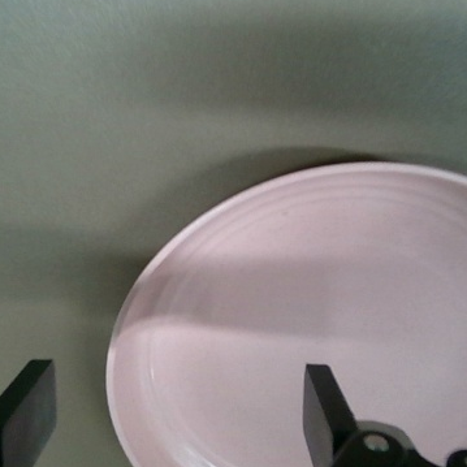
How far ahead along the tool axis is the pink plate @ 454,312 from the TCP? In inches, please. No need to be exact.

2in ahead.

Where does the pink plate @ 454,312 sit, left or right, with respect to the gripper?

Looks like right.

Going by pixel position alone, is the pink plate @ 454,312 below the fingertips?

No.

